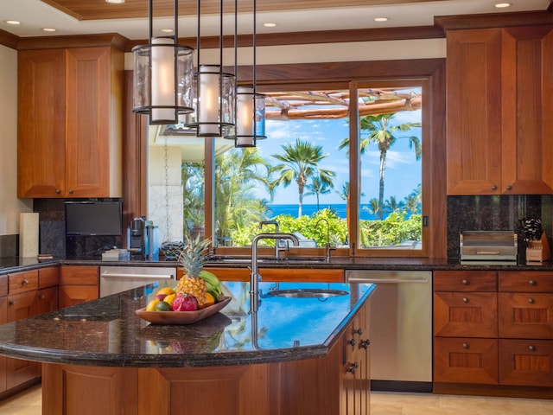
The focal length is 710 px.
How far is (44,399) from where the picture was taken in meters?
2.56

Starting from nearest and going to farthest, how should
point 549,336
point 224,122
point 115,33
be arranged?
point 224,122
point 549,336
point 115,33

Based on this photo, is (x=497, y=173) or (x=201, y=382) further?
(x=497, y=173)

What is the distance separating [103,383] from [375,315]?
2.96 metres

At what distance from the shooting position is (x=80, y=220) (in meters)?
5.96

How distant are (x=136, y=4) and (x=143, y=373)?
342 centimetres

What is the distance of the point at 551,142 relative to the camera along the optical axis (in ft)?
16.6

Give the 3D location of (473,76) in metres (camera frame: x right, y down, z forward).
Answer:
(1.45, -0.96, 5.24)

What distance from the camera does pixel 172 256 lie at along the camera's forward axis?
5691 millimetres

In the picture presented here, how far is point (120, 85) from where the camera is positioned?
5.93 metres

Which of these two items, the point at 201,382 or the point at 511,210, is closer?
the point at 201,382

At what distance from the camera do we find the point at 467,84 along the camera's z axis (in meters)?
5.25

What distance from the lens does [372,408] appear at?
15.4 feet

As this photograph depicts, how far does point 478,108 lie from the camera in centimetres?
523

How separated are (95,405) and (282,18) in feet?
11.6

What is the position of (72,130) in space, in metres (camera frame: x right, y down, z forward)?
(-1.66, -0.63, 5.79)

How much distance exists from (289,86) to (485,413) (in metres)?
2.88

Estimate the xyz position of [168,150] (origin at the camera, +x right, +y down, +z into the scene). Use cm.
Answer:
(-92, -49, 606)

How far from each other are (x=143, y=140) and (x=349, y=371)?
359 centimetres

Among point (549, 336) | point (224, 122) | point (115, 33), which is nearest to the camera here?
point (224, 122)

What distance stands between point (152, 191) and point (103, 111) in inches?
31.0

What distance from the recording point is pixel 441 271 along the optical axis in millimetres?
4934

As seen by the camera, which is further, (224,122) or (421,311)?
(421,311)
